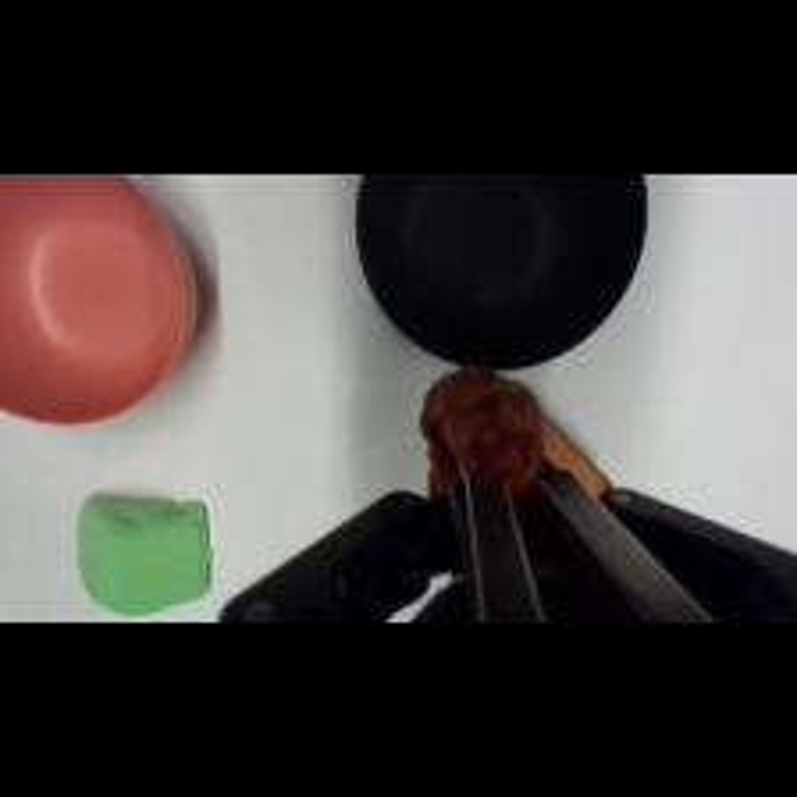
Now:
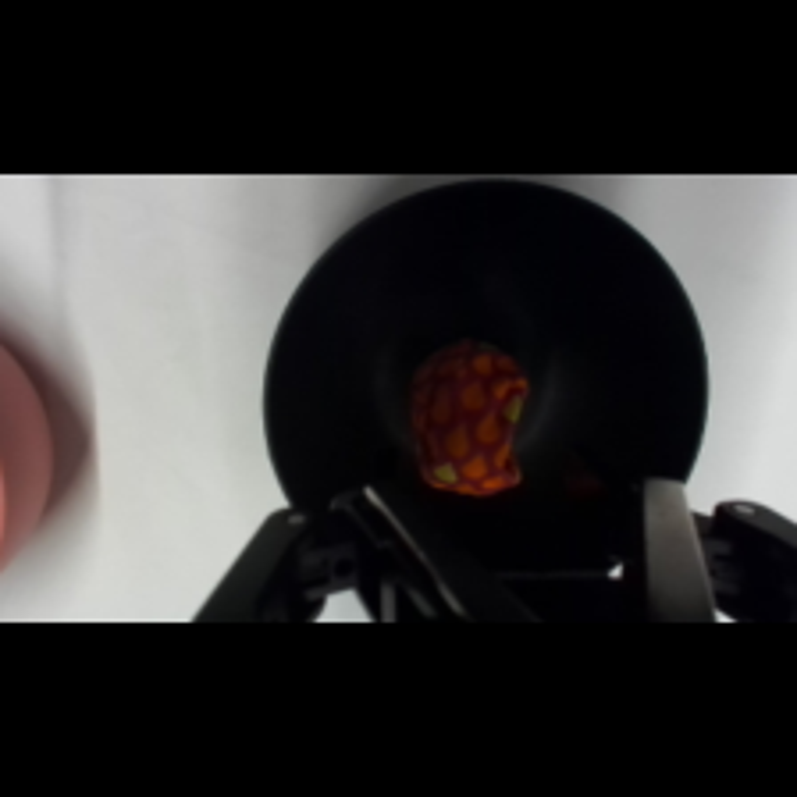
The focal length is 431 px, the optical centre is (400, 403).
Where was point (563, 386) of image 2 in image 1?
[551, 235]
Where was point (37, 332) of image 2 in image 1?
[178, 215]
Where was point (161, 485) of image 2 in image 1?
[266, 327]
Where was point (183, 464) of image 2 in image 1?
[281, 310]
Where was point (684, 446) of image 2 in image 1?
[632, 250]
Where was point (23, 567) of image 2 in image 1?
[168, 394]
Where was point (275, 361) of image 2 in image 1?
[361, 195]
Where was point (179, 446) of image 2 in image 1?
[278, 296]
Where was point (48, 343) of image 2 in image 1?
[185, 223]
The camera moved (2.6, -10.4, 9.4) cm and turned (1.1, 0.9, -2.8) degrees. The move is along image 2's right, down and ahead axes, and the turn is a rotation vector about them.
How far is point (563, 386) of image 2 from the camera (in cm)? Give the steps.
Same point in image 1: (551, 235)
Lens distortion: small
With the camera's turn undone = (551, 235) rotated by (-1.1, -0.9, 2.8) degrees = (550, 253)
Shift in y = 253 - 386 = -133 px
Pixels from centre = 253 - 403 = -150 px
Depth = (focal length · move down - pixels from centre · move ahead) / shift = (431 · (-10.4) - (-150) · 9.4) / (-133) = (-4482.4 - (-1410)) / (-133) = -3072.4 / (-133) = 23.1 cm
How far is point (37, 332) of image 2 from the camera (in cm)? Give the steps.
Same point in image 1: (178, 215)
Lens distortion: small
With the camera's turn undone = (178, 215) rotated by (-1.1, -0.9, 2.8) degrees = (181, 213)
Shift in x = 181 - 37 = 144 px
Pixels from centre = 181 - 400 = -219 px
Depth = (focal length · move right - pixels from centre · move ahead) / shift = (431 · 2.6 - (-219) · 9.4) / 144 = (1120.6 - (-2058.6)) / 144 = 3179.2 / 144 = 22.1 cm
